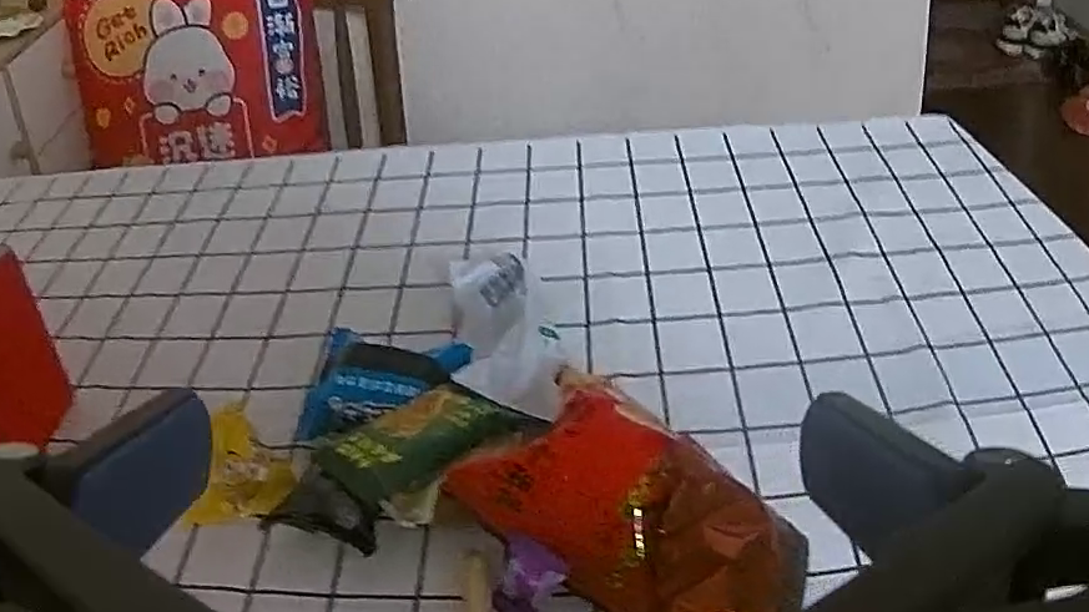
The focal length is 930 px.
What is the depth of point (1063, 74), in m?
2.343
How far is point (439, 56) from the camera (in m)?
1.331
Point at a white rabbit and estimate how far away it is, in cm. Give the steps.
Location: (187, 72)
Edge pixels: (187, 5), (190, 113)
Size in pixels = sqrt((190 - 187)**2 + (113 - 5)**2) = 108 px
Actual size ~ 14.2 cm
Depth = focal length * actual size / size in pixels = 930 * 14.2 / 108 = 122.3 cm
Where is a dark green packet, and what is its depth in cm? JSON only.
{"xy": [381, 461], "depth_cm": 36.9}
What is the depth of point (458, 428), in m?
0.389
